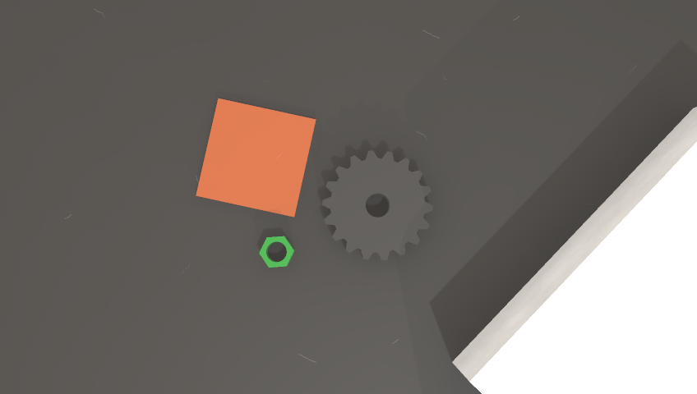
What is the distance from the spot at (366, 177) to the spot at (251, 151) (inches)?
2.5
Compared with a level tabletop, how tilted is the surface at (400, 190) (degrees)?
0
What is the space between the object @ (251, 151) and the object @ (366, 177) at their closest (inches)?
0.5
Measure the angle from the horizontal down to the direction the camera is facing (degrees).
87
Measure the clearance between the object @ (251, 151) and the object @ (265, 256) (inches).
0.4
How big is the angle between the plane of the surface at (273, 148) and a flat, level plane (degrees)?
0
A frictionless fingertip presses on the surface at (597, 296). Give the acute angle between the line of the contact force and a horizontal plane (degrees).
90
